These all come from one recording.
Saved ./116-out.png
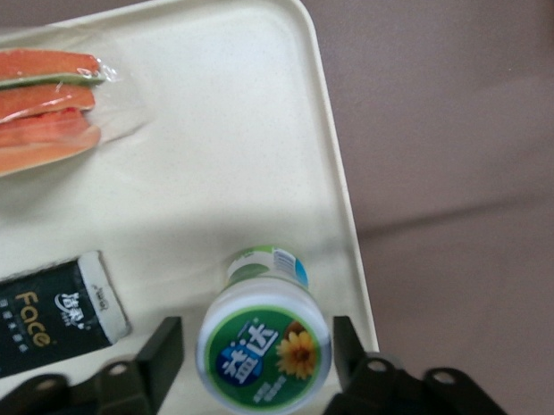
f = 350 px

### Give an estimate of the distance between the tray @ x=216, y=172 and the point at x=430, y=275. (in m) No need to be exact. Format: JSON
{"answer_m": 0.15}

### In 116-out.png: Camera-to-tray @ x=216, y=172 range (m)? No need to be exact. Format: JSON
{"answer_m": 0.20}

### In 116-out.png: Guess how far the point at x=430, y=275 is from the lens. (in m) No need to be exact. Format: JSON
{"answer_m": 0.22}

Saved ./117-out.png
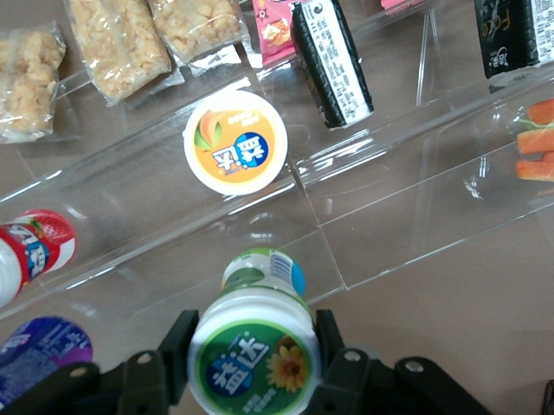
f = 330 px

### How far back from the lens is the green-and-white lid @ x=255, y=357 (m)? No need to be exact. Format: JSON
{"answer_m": 0.13}

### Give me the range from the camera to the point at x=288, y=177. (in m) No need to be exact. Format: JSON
{"answer_m": 0.21}

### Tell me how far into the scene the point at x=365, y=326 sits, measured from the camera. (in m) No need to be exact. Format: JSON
{"answer_m": 0.38}

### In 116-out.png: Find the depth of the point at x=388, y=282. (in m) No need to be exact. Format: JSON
{"answer_m": 0.22}

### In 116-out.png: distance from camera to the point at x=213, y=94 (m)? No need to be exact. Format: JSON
{"answer_m": 0.20}

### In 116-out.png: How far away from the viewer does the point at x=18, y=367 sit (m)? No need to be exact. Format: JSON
{"answer_m": 0.19}

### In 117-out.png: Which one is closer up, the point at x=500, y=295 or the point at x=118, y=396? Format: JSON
{"answer": "point at x=118, y=396"}

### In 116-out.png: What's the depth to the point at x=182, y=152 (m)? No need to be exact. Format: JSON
{"answer_m": 0.20}

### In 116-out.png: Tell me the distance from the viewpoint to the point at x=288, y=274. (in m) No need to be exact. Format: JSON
{"answer_m": 0.17}

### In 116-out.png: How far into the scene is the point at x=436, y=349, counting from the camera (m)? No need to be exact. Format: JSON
{"answer_m": 0.22}

